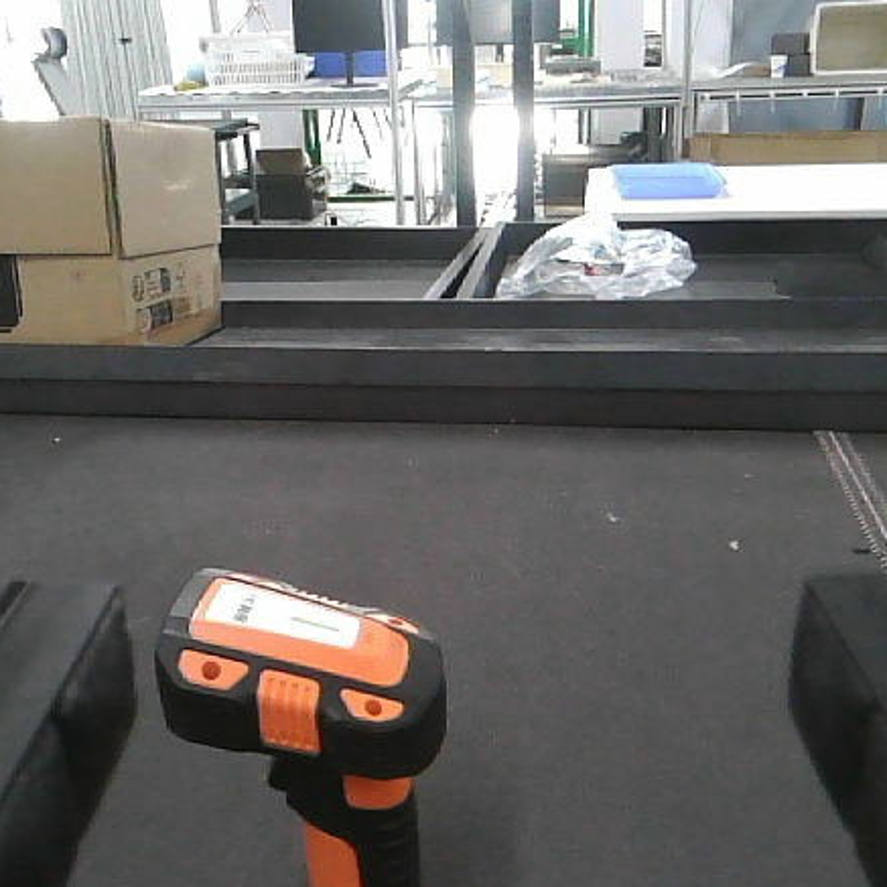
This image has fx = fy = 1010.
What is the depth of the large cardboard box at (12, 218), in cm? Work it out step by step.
Physical size ≈ 22.6 cm
Edge pixels: (12, 122), (12, 339)
Apparent size = 339 - 122 = 217 px
Distance = focal length * physical size / apparent size = 1010 * 22.6 / 217 = 105.2 cm
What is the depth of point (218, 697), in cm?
33.9
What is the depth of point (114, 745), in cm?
10.8
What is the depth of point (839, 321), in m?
1.133
